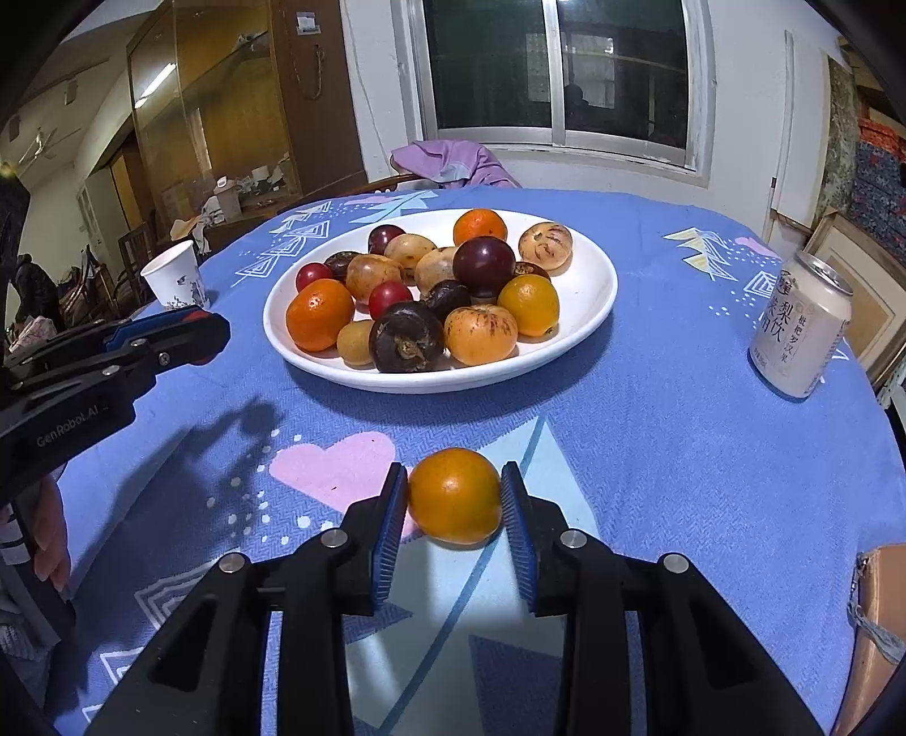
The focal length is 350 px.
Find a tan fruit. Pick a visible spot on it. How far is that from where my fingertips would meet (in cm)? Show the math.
Where the fingertips would meet: pixel (458, 482), depth ~ 12.9 cm
Tan fruit: pixel (479, 333), depth ~ 17.1 cm
Ahead = object depth - fingertip depth = 17.1 - 12.9 = 4.2 cm
Right of the fingertips ~ 1.1 cm
Down from the fingertips ~ -6.2 cm
Distance = sqrt(ahead**2 + right**2 + down**2) = sqrt(4.2**2 + 1.1**2 + (-6.2)**2) = 7.6 cm
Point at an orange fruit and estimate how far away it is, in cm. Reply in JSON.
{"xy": [322, 307], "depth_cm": 19.2}
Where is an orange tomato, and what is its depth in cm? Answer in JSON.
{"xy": [476, 223], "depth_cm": 26.6}
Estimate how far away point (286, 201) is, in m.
1.002
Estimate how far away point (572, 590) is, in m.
0.065
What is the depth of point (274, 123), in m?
0.823
